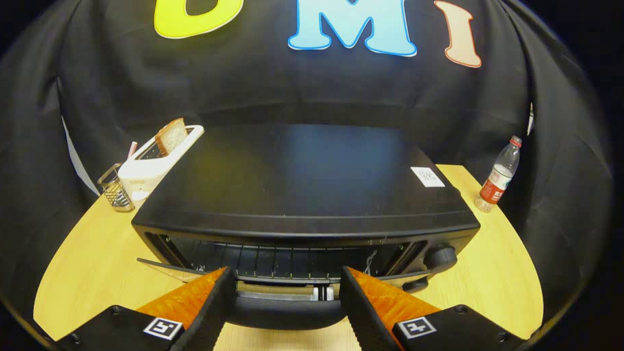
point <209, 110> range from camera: 20.7 inches
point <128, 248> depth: 11.0 inches
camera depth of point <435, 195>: 7.3 inches
